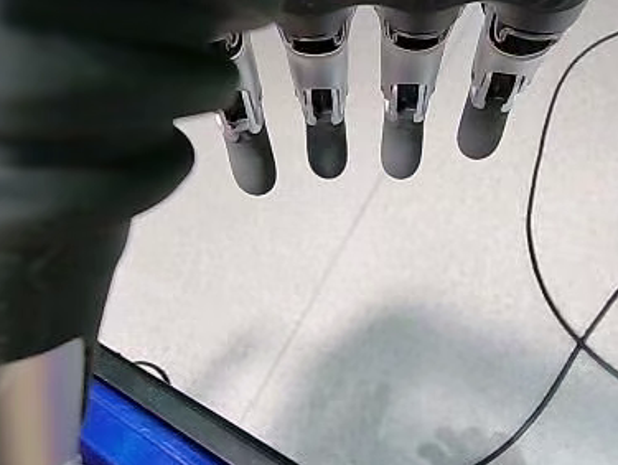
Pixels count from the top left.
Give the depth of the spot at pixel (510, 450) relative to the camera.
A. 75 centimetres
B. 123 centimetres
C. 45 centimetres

C

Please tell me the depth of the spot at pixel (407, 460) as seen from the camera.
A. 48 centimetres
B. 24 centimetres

A

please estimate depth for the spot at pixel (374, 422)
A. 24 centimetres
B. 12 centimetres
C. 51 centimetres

C

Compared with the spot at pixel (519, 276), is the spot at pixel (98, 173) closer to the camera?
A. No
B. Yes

B

